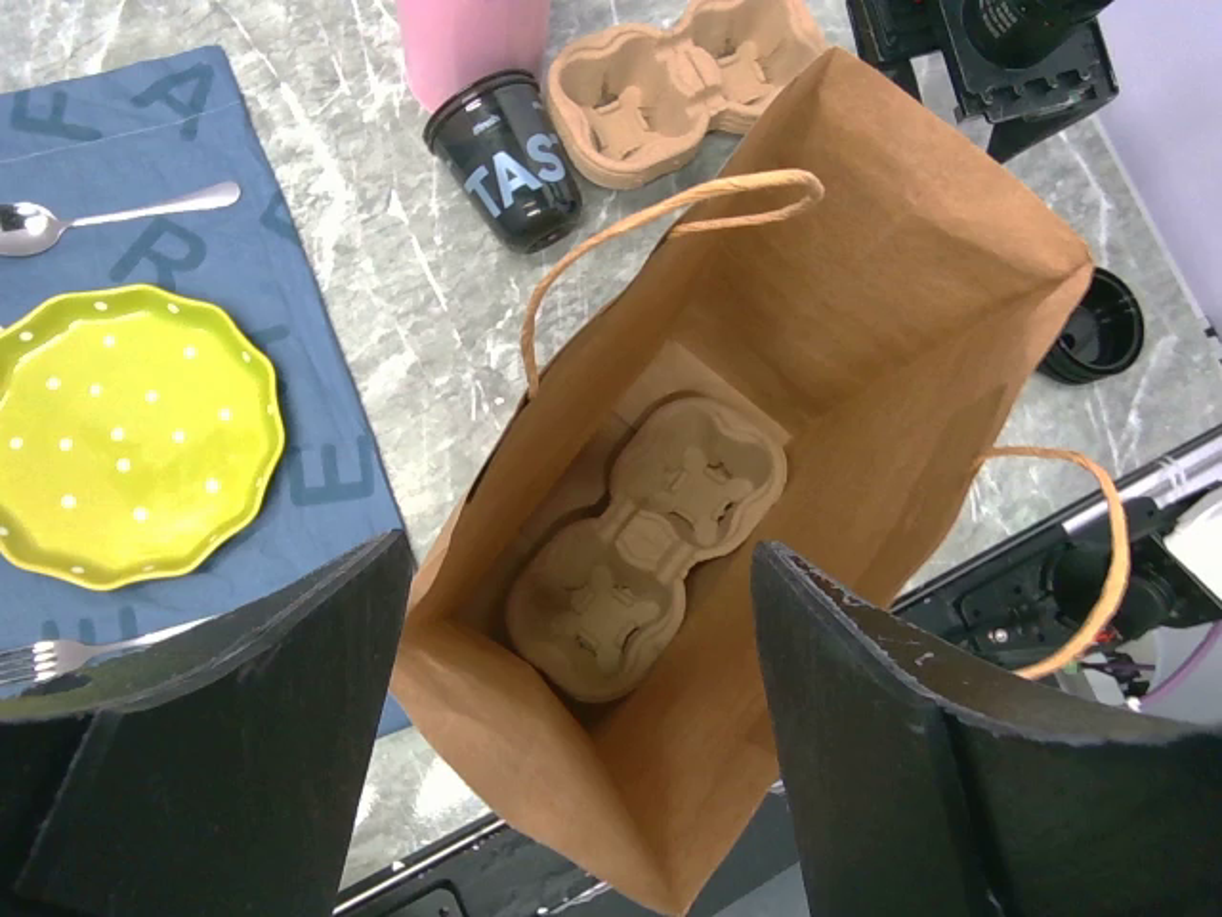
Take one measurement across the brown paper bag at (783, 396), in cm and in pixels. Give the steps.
True span: about 27.5 cm
Opposite edges: (498, 812), (961, 138)
Span in pixels = sqrt((961 - 498)^2 + (812 - 138)^2) = 818 px
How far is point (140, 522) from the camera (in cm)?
47.7
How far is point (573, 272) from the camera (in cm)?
56.0
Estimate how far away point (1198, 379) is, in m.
0.64
